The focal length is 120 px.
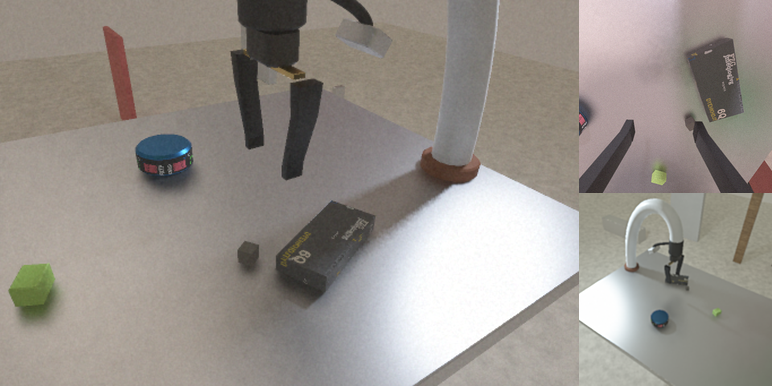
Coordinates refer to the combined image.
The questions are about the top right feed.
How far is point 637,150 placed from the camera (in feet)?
1.029

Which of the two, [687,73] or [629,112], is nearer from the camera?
[687,73]

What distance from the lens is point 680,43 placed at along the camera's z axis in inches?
7.46

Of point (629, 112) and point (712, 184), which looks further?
point (712, 184)

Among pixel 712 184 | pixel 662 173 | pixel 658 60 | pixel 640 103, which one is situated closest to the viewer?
pixel 658 60

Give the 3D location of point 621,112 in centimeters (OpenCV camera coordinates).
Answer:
(-11.4, 3.3, 25.0)

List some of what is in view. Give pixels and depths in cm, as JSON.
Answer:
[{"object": "block", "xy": [690, 123], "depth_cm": 25.0}, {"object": "box", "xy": [717, 79], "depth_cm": 19.9}]

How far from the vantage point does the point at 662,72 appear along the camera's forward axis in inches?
8.34

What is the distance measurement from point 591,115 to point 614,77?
4.40 inches

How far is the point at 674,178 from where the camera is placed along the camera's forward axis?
1.273 ft

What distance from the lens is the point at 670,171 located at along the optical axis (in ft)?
1.200

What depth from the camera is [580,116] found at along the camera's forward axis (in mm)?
238

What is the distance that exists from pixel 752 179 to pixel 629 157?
155.9 centimetres

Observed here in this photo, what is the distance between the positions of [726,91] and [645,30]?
158 mm

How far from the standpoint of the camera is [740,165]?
35.9 centimetres

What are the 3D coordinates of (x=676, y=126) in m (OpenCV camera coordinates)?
(0.001, 0.067, 0.277)

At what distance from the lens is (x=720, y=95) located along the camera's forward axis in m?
0.214

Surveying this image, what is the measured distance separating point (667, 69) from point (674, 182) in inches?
14.70
